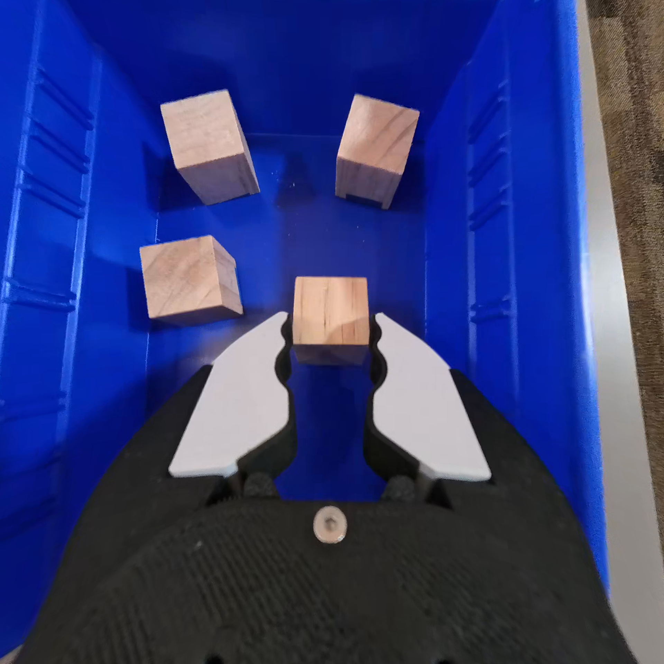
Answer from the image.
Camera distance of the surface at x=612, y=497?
18.0 cm.
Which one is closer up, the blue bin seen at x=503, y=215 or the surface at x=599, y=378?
The blue bin seen at x=503, y=215.
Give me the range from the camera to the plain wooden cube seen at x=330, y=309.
13.8 cm.
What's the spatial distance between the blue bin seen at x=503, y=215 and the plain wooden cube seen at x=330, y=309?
8.5 cm.
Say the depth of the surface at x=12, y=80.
10.9 cm.
